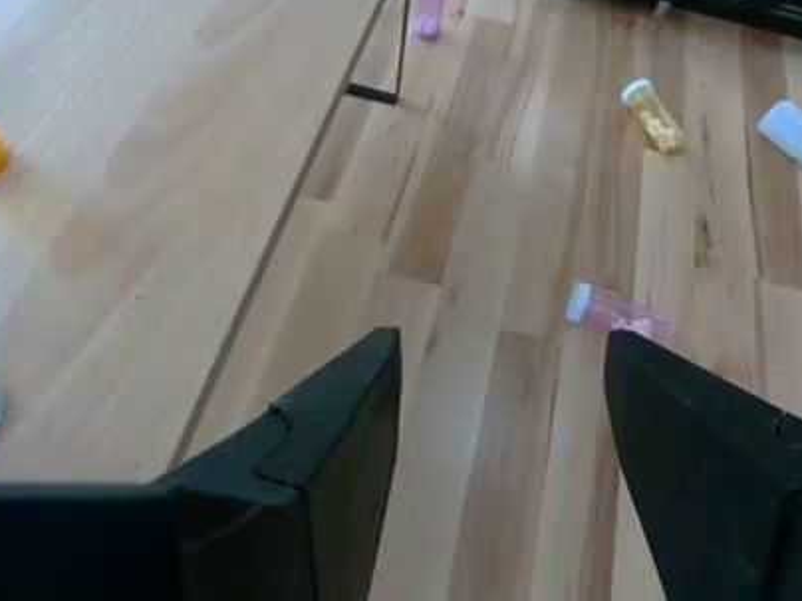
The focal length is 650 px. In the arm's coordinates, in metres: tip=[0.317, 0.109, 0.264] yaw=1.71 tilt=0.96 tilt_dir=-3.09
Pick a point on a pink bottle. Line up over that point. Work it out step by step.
Pink bottle: pixel (600, 310)
Going straight down, the gripper lands at: (416, 585)
Gap right in the picture ≈ 0.117 m
Gap up in the picture ≈ 0.165 m
Picture right, in the arm's axes = (cos(yaw), sin(yaw)) = (cos(1.71), sin(1.71)) = (-0.139, 0.990)
Picture up, in the arm's axes = (-sin(yaw), cos(yaw)) = (-0.990, -0.139)
Move = gap right · picture right + gap up · picture up = 0.117 · (-0.139, 0.990) + 0.165 · (-0.990, -0.139) = (-0.180, 0.093) m
Target = tip + move = (0.317, 0.109) + (-0.180, 0.093) = (0.137, 0.202) m
Distance to move = √((-0.180)² + 0.093²) = 0.203 m
Lined up before the move (within 0.02 m)? 0.203 ≥ 0.02, so no
